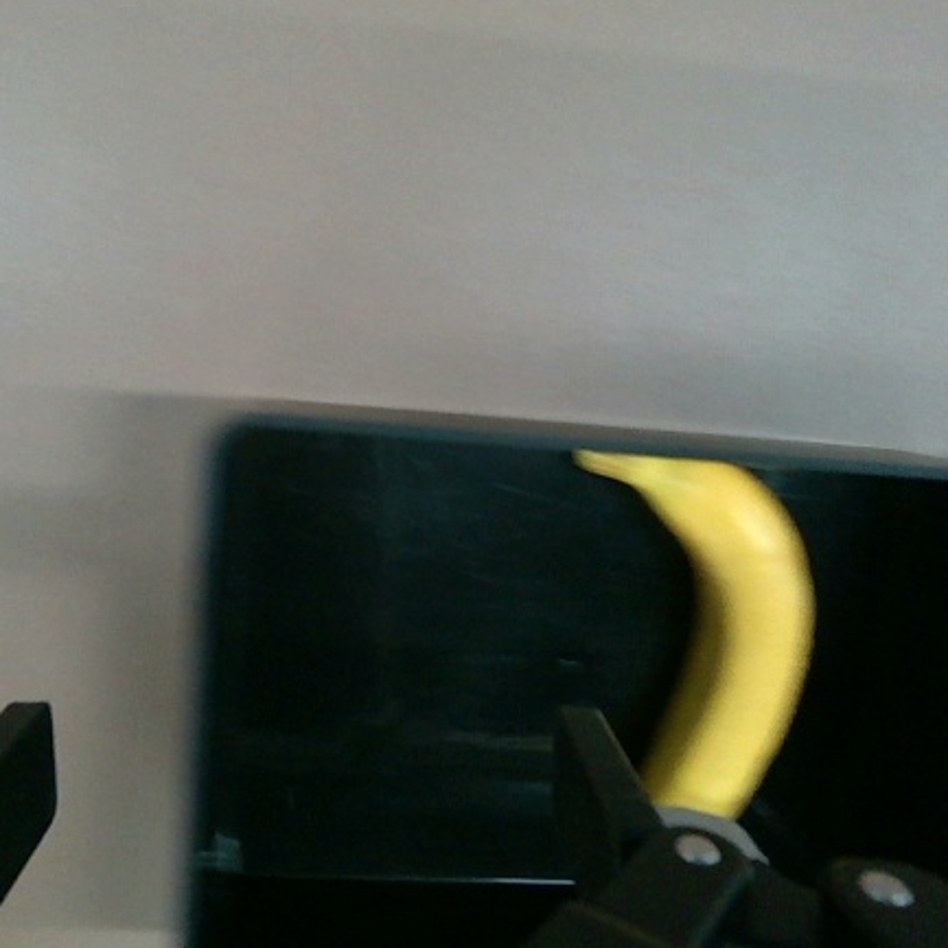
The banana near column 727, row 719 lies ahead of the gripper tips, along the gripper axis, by 7.1 in.
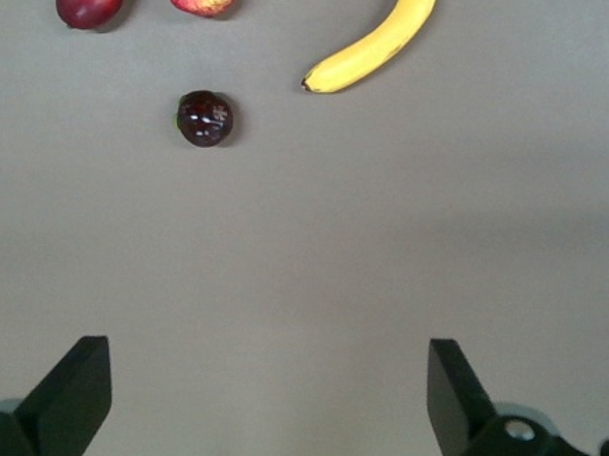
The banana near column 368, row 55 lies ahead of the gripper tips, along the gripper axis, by 15.8 in.
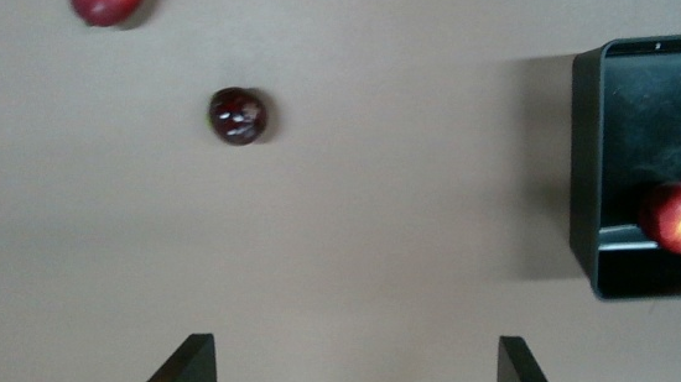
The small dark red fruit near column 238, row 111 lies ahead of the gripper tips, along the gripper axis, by 13.0 in.
